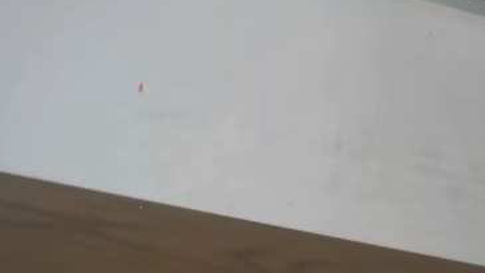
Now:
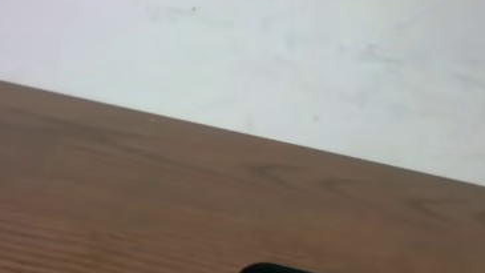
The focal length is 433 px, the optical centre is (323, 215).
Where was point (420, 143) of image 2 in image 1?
[386, 222]
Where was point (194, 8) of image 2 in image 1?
[180, 112]
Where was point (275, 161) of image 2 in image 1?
[253, 245]
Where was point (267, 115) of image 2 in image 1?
[246, 200]
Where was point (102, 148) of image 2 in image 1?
[94, 240]
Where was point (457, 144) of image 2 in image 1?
[420, 223]
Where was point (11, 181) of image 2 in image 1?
out of view
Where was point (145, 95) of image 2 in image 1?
[134, 183]
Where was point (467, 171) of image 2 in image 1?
[429, 245]
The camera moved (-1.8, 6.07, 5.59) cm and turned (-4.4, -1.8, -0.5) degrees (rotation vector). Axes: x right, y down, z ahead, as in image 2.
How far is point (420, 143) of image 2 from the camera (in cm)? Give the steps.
Same point in image 1: (386, 222)
Lens distortion: small
With the camera's turn undone = (386, 222) rotated by (4.4, 1.8, 0.5) degrees = (400, 189)
Parallax in y = 189 - 143 = 46 px
Pixels from centre = 189 - 215 = -26 px
Depth = (focal length * move down - pixels from centre * move ahead) / parallax = (433 * 6.07 - (-26) * 5.59) / 46 = (2628.31 - (-145.34)) / 46 = 2773.65 / 46 = 60.3 cm
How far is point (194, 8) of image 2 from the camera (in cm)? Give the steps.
Same point in image 1: (180, 112)
Lens distortion: small
With the camera's turn undone = (180, 112) rotated by (4.4, 1.8, 0.5) degrees = (193, 76)
Parallax in y = 76 - 8 = 68 px
Pixels from centre = 76 - 215 = -139 px
Depth = (focal length * move down - pixels from centre * move ahead) / parallax = (433 * 6.07 - (-139) * 5.59) / 68 = (2628.31 - (-777.01)) / 68 = 3405.32 / 68 = 50.1 cm
